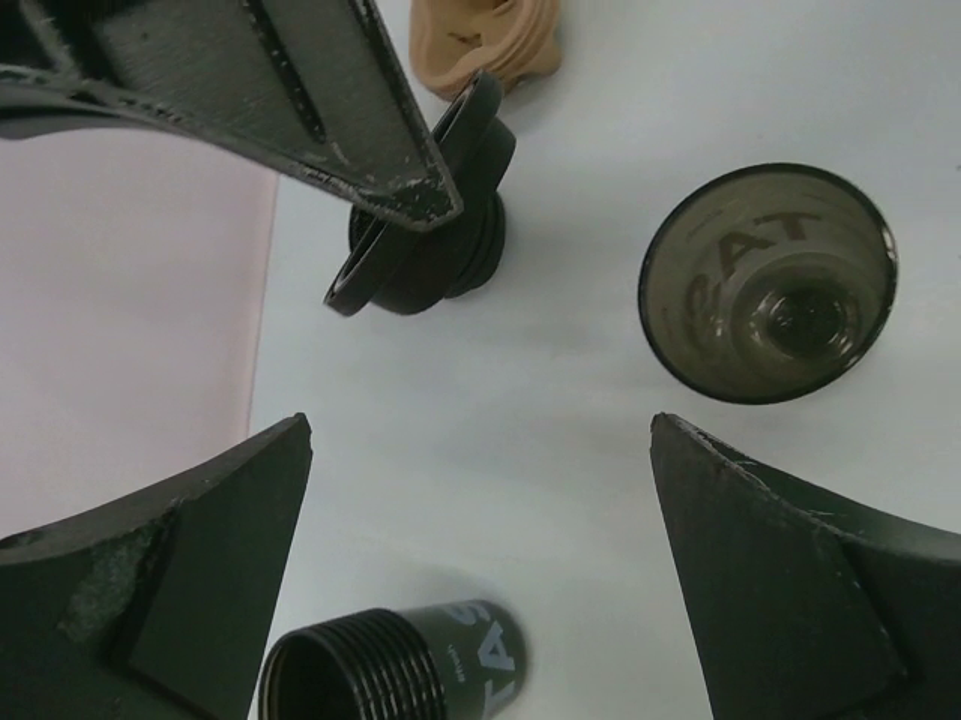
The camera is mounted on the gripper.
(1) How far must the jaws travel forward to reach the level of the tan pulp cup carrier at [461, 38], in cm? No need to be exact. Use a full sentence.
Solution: The approach-axis offset between the TCP and the tan pulp cup carrier at [461, 38] is 35cm.
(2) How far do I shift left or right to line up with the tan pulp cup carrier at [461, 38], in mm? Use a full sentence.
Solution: Seen from the wrist camera, the tan pulp cup carrier at [461, 38] is offset from the fingertips by 14mm to the left.
